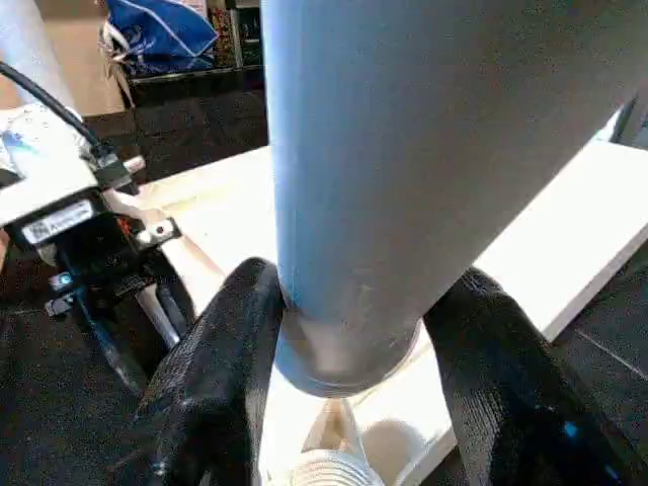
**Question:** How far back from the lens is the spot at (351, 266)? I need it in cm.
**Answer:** 6.7 centimetres

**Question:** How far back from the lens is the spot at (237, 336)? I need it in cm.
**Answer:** 7.0 centimetres

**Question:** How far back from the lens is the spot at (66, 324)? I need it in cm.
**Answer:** 29.9 centimetres

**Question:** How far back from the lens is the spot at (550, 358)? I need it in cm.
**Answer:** 6.7 centimetres

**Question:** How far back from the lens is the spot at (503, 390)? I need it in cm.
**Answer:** 6.6 centimetres

